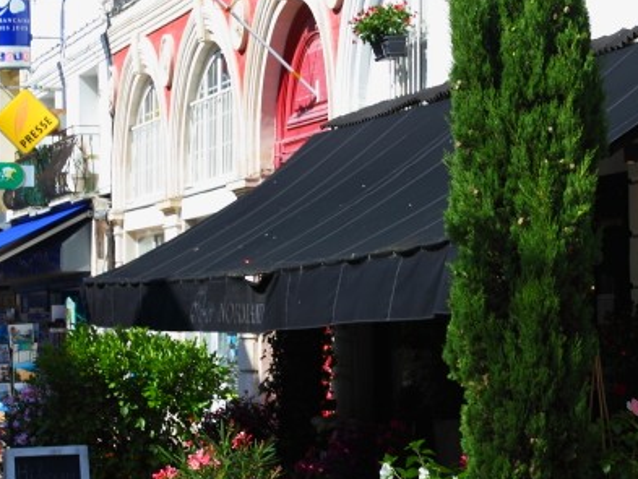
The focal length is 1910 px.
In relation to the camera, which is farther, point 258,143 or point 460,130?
point 258,143

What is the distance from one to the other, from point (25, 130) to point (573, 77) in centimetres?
2079

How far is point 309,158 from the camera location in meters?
16.8

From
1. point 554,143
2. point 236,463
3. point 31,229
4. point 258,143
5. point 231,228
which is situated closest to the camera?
point 554,143

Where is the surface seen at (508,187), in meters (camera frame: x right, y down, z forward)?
(0.87, -0.24, 8.75)

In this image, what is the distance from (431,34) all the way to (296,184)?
184 centimetres

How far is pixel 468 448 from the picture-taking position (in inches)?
348

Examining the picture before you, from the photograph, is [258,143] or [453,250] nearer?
[453,250]

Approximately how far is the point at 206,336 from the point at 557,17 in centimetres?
1383

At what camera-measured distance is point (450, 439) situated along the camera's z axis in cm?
1605

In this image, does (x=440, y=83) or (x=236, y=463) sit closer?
(x=236, y=463)

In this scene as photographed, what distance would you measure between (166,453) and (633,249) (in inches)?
135

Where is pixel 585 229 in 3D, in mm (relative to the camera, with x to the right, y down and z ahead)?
(1214, -44, 8662)

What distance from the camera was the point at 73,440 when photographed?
13584mm

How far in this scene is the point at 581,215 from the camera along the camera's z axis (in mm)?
8640

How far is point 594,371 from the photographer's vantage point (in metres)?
8.90

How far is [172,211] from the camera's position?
23.8 m

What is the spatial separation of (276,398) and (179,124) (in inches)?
245

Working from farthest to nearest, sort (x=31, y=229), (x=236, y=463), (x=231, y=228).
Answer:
(x=31, y=229) > (x=231, y=228) > (x=236, y=463)

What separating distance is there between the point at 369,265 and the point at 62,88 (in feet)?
64.1

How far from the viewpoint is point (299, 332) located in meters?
18.0

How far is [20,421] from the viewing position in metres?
14.2

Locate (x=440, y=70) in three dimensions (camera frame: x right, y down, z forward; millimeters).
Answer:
(1026, -1428, 16113)
